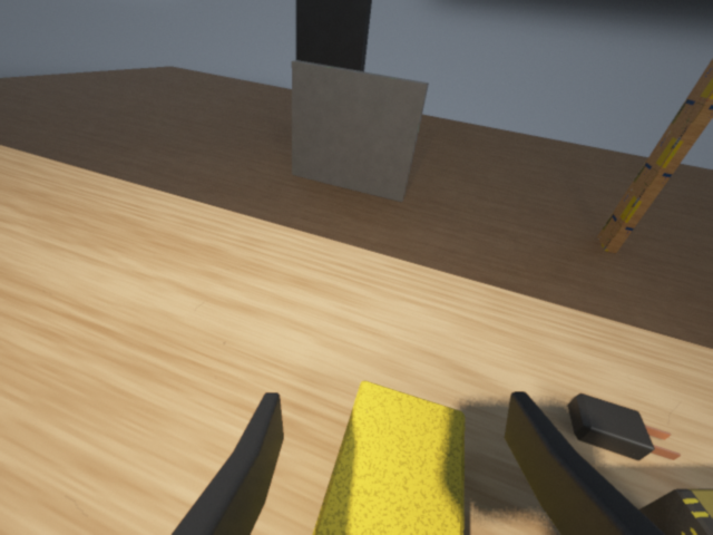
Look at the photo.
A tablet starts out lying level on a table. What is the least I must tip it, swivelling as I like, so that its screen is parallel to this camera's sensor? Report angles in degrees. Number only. 54
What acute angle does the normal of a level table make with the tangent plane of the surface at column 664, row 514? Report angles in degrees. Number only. 0
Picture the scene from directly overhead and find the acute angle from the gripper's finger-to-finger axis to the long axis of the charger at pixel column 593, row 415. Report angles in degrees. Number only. 18
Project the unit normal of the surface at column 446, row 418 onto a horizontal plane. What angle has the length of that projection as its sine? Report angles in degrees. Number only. 0
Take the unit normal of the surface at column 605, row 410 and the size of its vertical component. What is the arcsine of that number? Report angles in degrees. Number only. 90
